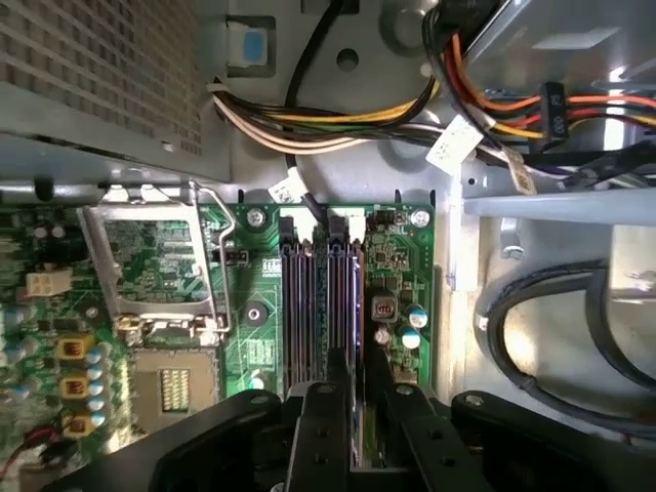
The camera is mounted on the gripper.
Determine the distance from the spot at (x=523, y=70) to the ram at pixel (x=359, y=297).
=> 10.2 cm
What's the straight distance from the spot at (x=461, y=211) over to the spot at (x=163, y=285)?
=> 13.9 cm
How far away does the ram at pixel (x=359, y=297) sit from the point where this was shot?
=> 16.3 cm
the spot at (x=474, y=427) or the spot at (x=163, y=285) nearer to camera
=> The spot at (x=474, y=427)
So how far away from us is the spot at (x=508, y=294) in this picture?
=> 19.0 cm
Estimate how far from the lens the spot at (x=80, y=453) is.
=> 19.2 cm
